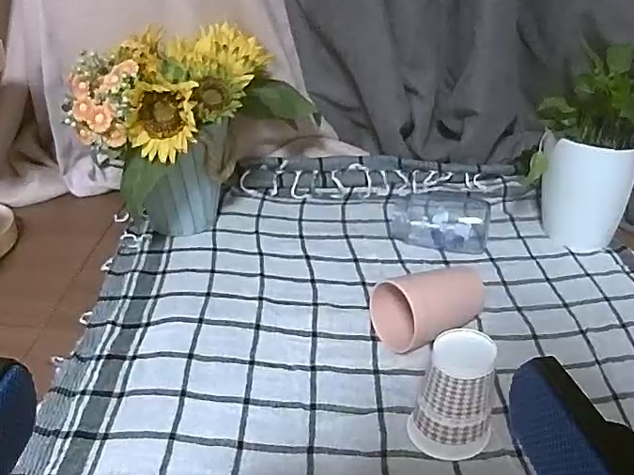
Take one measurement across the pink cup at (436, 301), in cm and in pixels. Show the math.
True size: about 12.2 cm
Endpoints: (371, 326), (483, 284)
Size in the image = sqrt((483 - 371)^2 + (326 - 284)^2) = 120 px
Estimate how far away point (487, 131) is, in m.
0.801
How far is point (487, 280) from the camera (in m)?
0.646
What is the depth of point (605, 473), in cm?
7.1
